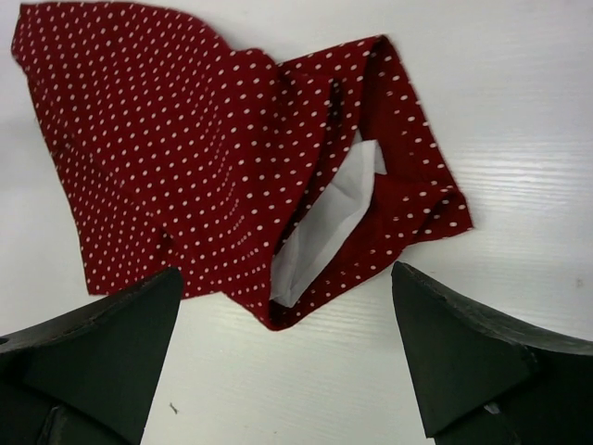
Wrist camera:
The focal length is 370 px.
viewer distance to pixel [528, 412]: 0.062m
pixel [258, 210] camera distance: 0.252m
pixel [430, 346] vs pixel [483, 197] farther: Pixel [483, 197]
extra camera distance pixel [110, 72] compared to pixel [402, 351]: 0.069m
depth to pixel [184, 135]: 0.321m
